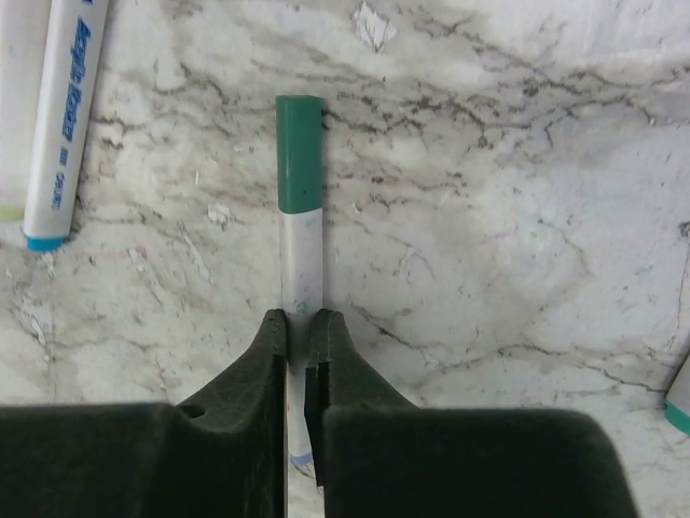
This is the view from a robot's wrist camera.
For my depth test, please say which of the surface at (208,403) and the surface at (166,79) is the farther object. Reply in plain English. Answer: Measured from the camera, the farther of the surface at (208,403) and the surface at (166,79) is the surface at (166,79).
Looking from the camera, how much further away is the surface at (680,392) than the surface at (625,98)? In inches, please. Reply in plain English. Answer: Subtracting the depth of the surface at (625,98) from that of the surface at (680,392) gives 0.8 inches.
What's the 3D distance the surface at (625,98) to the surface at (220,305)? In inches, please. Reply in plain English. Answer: The vector from the surface at (625,98) to the surface at (220,305) has a length of 5.1 inches.
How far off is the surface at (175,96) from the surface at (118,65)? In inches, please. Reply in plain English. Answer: A straight line from the surface at (118,65) to the surface at (175,96) would be 0.7 inches long.
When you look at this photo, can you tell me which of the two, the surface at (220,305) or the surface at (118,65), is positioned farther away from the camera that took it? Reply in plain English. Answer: For the surface at (220,305) versus the surface at (118,65), the deeper object is the surface at (220,305).
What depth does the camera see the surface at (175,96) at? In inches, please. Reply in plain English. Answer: Along the camera's viewing axis, the surface at (175,96) is 5.2 inches out.
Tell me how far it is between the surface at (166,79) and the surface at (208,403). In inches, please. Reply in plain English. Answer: The surface at (166,79) and the surface at (208,403) are 3.8 inches apart.
